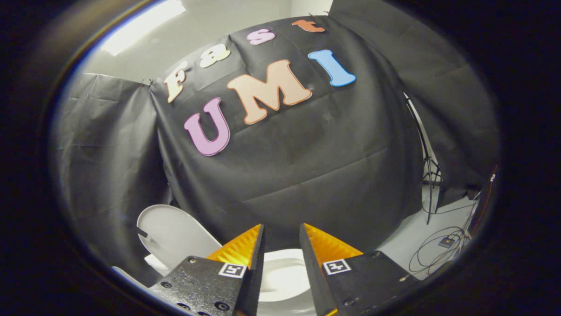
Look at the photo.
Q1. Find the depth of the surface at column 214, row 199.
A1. About 690 millimetres.

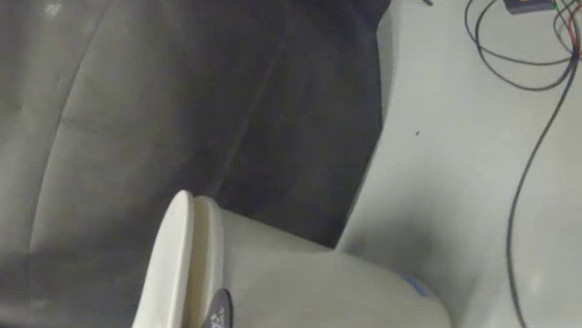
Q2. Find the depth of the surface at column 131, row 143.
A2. About 488 millimetres.

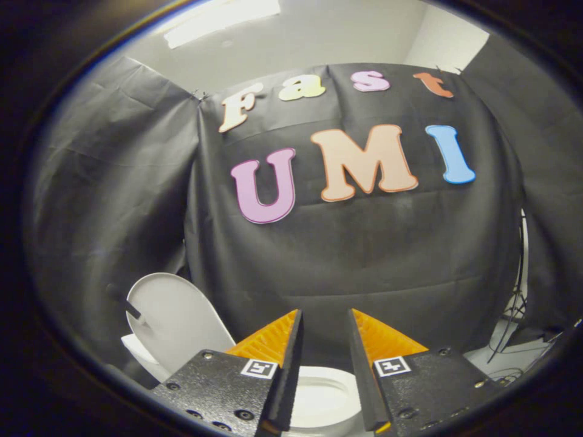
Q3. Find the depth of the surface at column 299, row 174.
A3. About 675 millimetres.

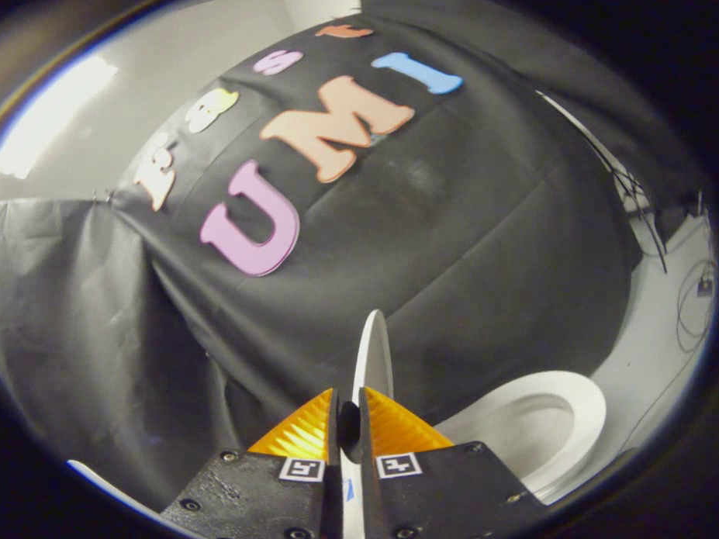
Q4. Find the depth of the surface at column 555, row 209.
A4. About 446 millimetres.

